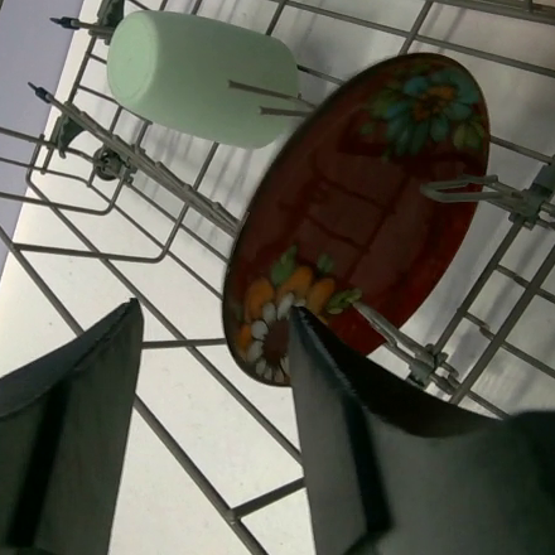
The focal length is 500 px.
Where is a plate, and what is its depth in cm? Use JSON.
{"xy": [341, 230], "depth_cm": 22.8}
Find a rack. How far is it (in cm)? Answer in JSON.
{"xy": [543, 309], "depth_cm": 26.6}
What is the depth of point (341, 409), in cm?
7.6
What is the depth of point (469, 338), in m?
0.289
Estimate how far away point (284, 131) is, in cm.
37.9
